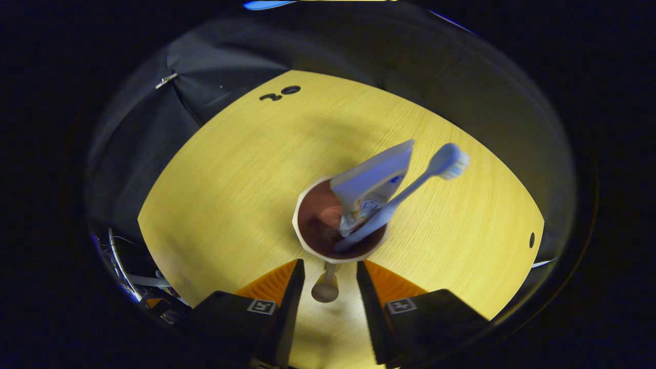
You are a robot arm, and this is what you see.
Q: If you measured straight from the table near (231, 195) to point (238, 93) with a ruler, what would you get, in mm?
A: 492 millimetres
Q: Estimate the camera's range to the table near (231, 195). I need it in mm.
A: 241 millimetres
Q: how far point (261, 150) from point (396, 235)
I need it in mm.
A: 271 millimetres
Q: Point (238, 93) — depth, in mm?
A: 440 millimetres
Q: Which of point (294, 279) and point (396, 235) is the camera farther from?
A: point (396, 235)
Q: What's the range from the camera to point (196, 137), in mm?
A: 313 millimetres
